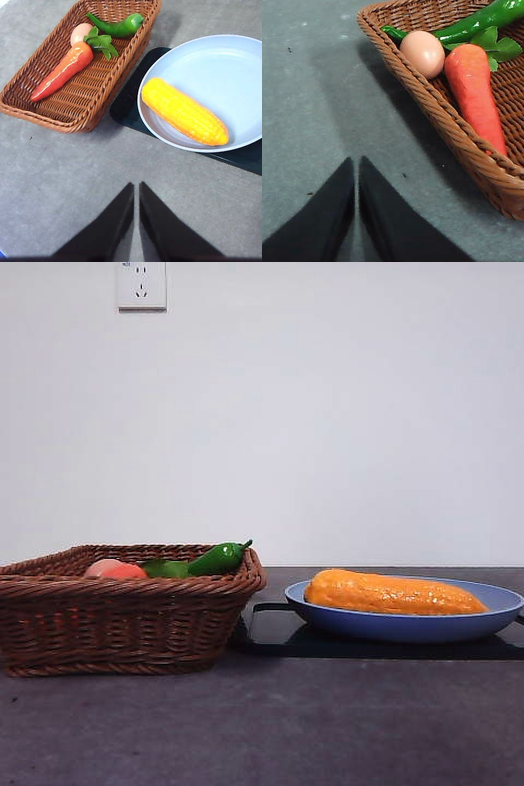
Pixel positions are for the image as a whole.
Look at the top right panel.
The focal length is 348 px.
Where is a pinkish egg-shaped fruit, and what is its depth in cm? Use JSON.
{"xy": [422, 53], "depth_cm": 34.7}
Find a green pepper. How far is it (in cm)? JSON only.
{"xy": [485, 19], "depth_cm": 39.3}
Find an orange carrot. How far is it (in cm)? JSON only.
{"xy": [475, 94], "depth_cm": 29.0}
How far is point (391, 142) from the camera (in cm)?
31.2
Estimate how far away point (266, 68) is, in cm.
44.2
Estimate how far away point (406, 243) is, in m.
0.072
